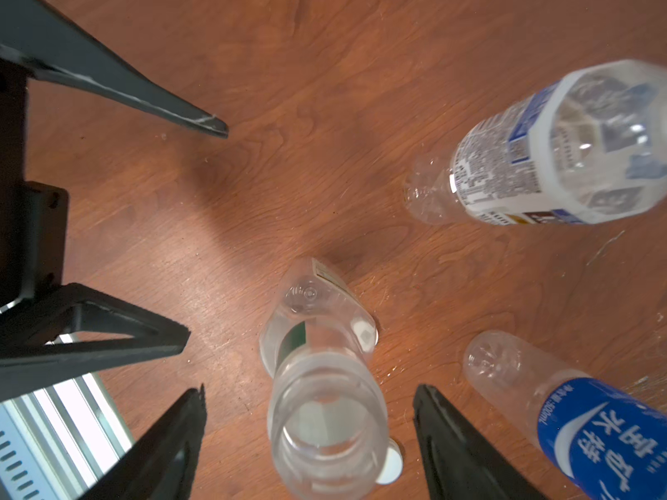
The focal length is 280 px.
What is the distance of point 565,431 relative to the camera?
193mm

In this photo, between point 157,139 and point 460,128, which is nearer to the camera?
point 157,139

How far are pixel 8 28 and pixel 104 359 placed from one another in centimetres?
10.5

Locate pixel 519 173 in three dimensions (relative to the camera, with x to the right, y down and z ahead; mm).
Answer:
(84, -33, 135)

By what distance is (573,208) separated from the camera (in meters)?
0.127

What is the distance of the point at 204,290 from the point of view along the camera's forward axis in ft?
0.890

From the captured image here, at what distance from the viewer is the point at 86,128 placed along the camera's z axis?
243 millimetres

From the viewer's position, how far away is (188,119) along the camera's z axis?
0.112 metres

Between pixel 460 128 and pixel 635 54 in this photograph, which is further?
pixel 635 54

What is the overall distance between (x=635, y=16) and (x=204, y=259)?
496 mm

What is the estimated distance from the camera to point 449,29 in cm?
28.3

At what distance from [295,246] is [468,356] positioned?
210 mm

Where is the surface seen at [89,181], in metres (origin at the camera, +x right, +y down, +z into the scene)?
(-0.233, -0.061, 0.248)

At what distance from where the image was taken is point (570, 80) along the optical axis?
12.6 centimetres

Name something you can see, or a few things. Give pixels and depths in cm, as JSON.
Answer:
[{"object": "blue-labelled bottle", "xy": [602, 432], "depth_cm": 17.9}]

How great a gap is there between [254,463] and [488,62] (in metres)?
0.454

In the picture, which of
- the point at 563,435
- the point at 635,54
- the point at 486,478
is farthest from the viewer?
the point at 635,54

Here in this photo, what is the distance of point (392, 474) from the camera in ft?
1.021
